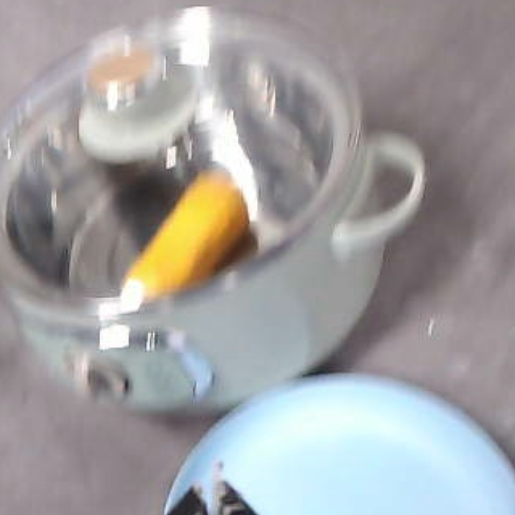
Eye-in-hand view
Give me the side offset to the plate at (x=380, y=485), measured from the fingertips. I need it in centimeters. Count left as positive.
-9.8
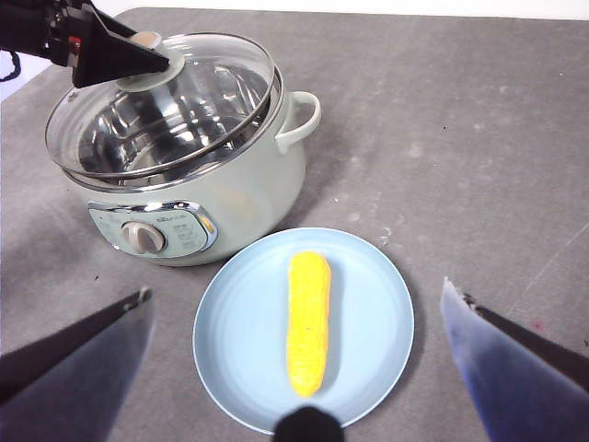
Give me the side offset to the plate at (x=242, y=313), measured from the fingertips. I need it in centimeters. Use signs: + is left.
5.7
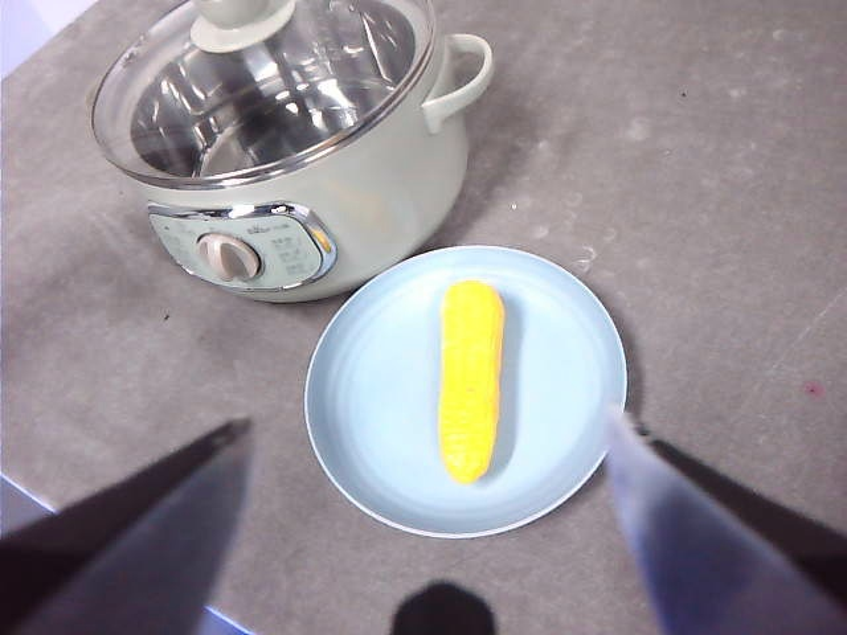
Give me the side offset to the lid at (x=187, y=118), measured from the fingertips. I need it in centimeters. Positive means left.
19.1
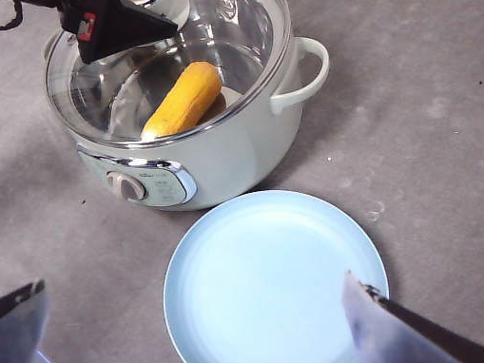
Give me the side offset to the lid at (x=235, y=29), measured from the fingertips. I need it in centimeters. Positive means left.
-4.0
